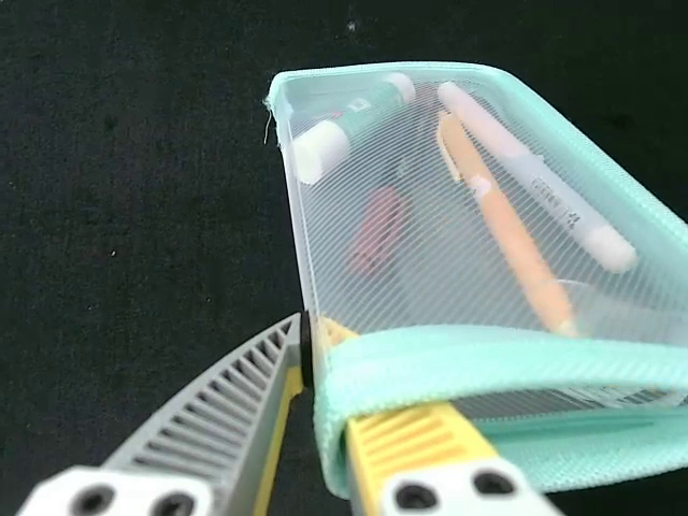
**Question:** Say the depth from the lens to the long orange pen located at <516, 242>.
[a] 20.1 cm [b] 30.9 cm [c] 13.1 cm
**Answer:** a

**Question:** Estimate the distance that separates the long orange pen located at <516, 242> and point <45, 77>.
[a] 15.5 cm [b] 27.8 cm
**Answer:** b

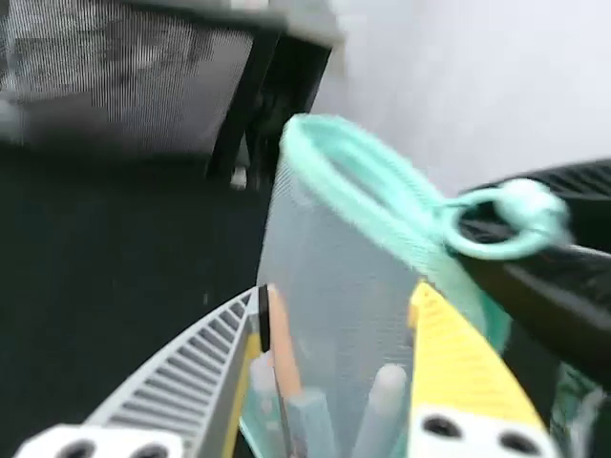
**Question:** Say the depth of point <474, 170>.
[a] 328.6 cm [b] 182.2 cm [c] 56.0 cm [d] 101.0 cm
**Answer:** d

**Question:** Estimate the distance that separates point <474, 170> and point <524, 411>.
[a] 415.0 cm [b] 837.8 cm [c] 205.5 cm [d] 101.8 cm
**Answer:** d

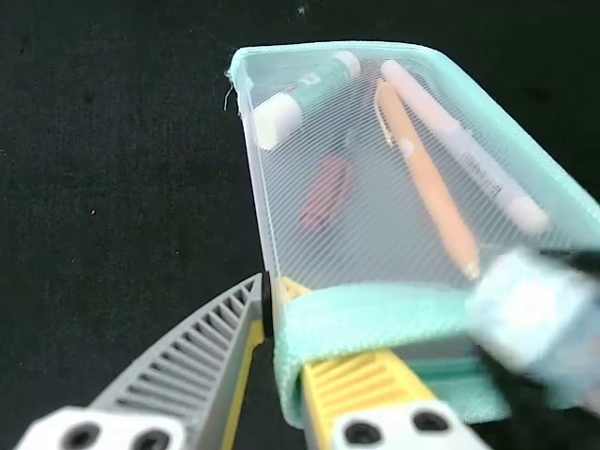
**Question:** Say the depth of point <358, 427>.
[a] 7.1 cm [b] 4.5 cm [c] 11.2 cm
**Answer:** a

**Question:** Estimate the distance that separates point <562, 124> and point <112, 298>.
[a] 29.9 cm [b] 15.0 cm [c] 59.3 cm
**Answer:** a

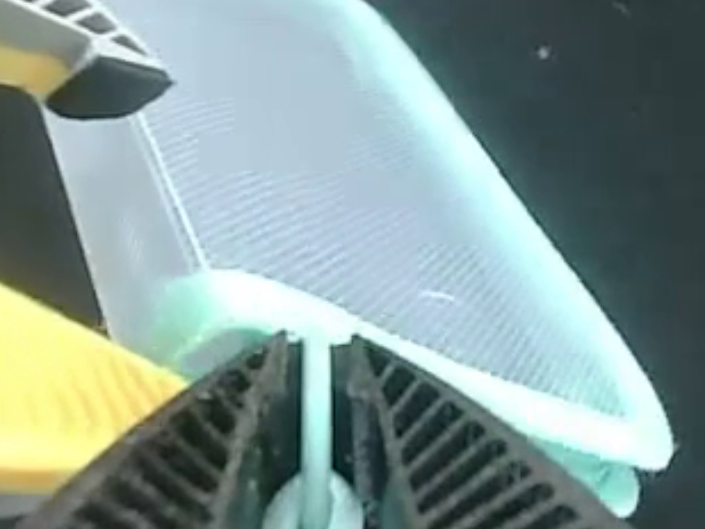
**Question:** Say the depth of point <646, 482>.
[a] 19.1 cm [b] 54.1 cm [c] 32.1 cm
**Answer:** c

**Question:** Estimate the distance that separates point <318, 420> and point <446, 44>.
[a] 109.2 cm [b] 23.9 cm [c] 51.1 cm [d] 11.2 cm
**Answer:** b

